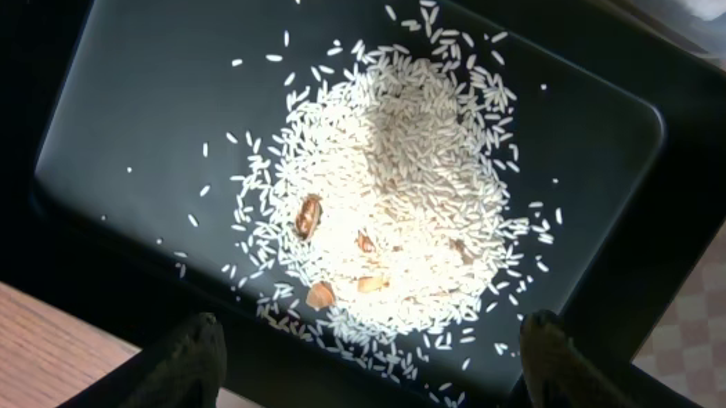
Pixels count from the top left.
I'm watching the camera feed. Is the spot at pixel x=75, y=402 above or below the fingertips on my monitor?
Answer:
below
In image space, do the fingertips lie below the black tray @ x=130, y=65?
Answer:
yes
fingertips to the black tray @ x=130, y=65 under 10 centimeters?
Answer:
no
